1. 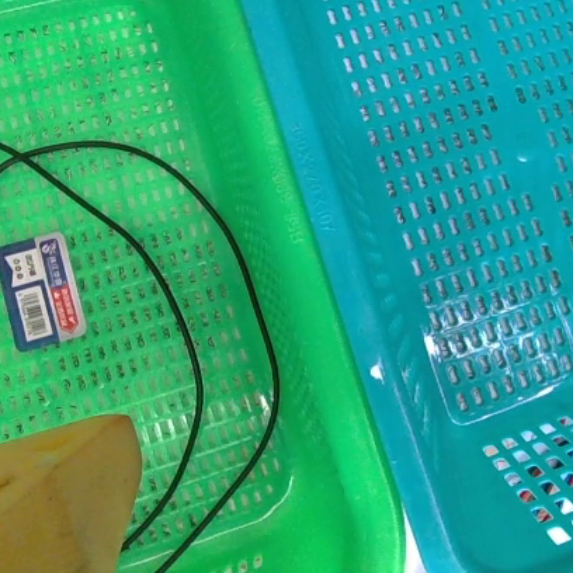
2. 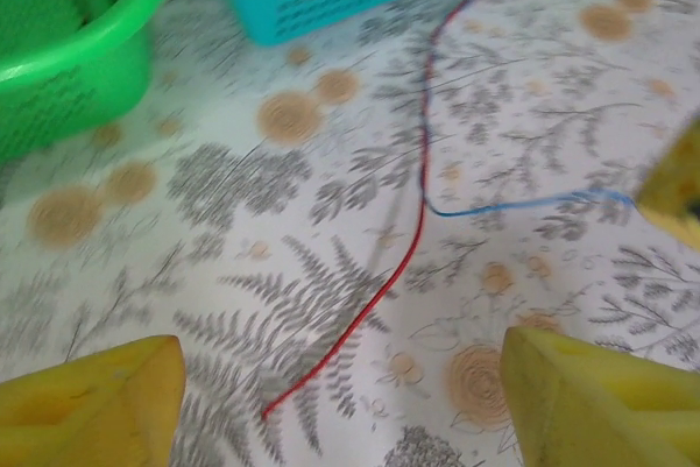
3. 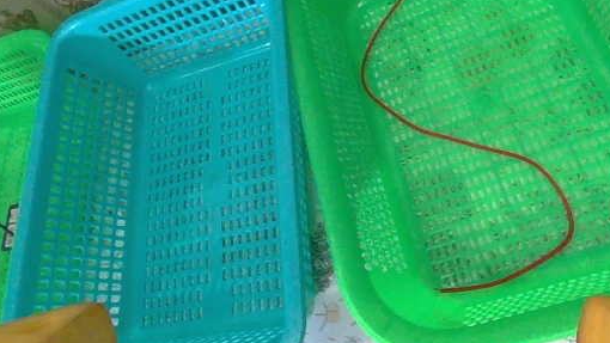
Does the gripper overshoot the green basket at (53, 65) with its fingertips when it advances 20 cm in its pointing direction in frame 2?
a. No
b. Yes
b
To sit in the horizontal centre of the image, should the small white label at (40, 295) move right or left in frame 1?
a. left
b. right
b
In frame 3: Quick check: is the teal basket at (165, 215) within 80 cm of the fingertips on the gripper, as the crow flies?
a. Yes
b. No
a
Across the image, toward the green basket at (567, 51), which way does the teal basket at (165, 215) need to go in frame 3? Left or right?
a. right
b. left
a
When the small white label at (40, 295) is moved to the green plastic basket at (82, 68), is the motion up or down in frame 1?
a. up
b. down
a
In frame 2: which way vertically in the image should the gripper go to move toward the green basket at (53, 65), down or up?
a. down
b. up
b
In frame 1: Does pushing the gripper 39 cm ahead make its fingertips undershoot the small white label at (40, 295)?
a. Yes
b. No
b
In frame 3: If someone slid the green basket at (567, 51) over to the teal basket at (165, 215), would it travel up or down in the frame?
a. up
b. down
b
